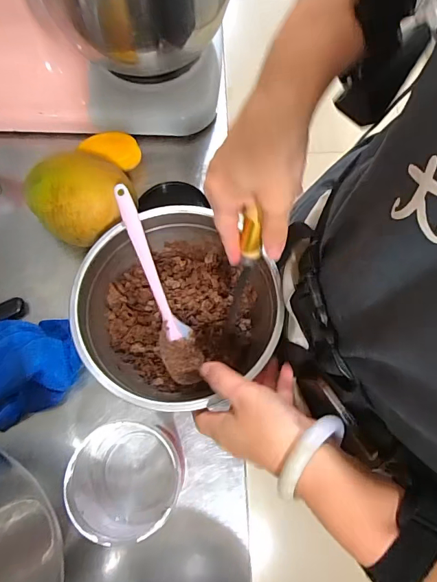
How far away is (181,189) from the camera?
517 millimetres

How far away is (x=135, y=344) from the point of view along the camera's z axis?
16.95 inches

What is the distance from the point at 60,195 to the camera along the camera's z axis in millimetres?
432

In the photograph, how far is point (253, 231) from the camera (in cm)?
32.0

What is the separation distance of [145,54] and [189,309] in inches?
11.55

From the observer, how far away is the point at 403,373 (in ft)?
0.761

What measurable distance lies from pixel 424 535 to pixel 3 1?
0.605 m

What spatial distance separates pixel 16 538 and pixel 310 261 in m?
0.324

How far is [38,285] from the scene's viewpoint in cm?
49.5

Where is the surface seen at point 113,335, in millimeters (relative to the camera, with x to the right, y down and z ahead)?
(-110, 46, 428)

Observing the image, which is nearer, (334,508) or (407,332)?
(407,332)

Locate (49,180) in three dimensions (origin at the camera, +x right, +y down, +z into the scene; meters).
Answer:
(-0.183, -0.119, 0.436)

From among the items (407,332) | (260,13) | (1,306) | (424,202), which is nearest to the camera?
(424,202)

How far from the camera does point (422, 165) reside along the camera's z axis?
6.98 inches

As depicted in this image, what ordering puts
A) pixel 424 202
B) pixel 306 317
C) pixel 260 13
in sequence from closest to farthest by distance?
pixel 424 202
pixel 306 317
pixel 260 13

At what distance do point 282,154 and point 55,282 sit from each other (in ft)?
1.142

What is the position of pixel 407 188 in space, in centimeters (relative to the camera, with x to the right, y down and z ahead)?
(8.9, -4.9, 18.9)

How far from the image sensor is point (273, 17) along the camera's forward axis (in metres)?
1.836

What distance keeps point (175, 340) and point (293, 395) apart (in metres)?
0.123

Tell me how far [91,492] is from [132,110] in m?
0.453

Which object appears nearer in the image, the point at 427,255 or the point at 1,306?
the point at 427,255

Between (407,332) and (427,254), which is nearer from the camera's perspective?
(427,254)

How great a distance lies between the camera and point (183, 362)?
39.8 cm
